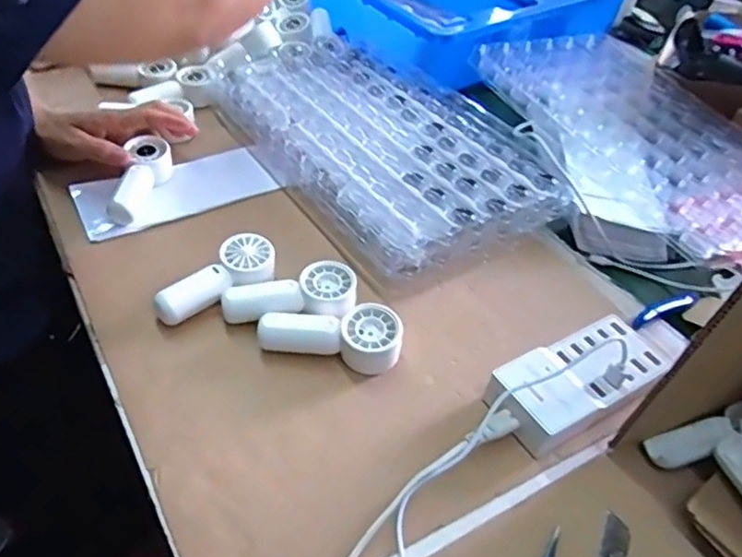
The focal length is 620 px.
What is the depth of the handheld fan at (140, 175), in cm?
61.0
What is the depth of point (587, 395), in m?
0.44
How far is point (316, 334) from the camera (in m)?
0.47
